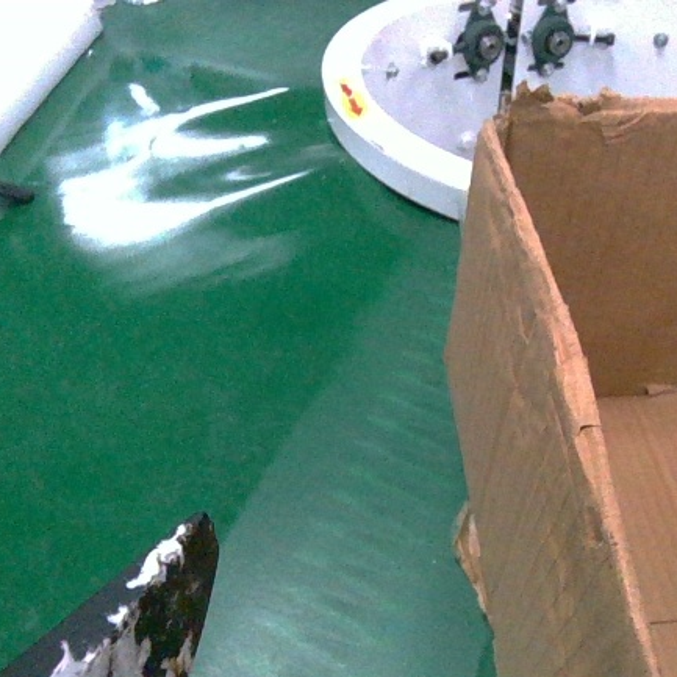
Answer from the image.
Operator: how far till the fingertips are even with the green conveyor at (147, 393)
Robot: roughly 11.2 in
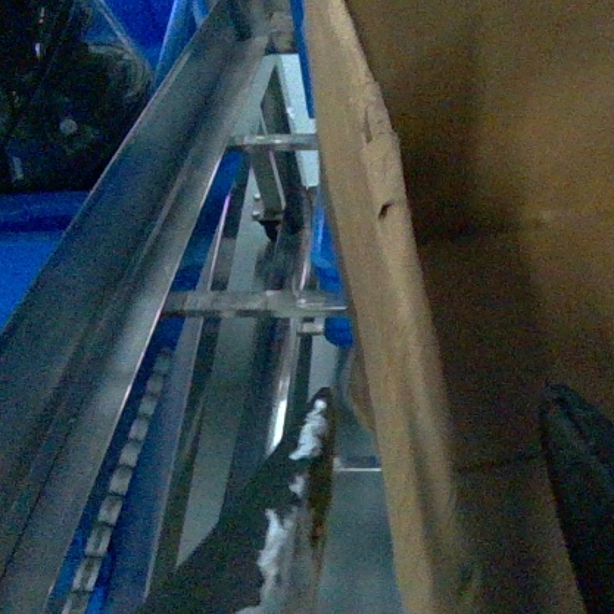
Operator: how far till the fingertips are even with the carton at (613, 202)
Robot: roughly 10.9 in
